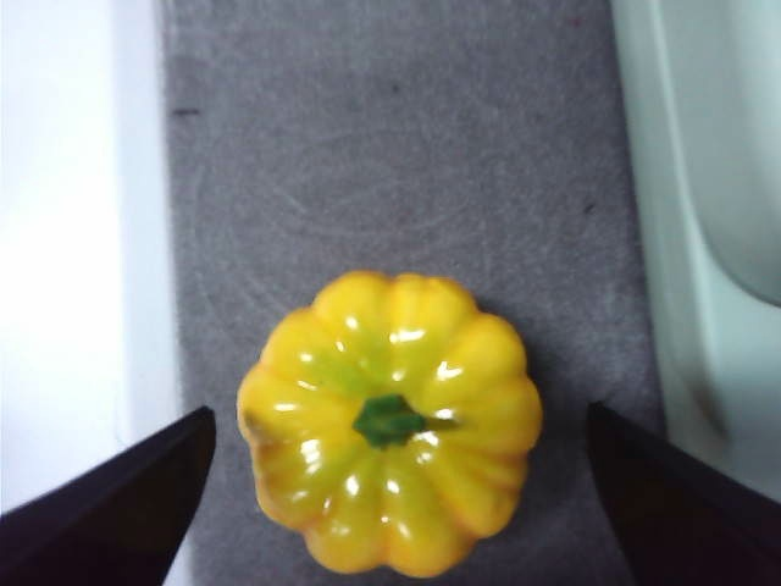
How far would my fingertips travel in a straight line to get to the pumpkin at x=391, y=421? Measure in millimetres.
6

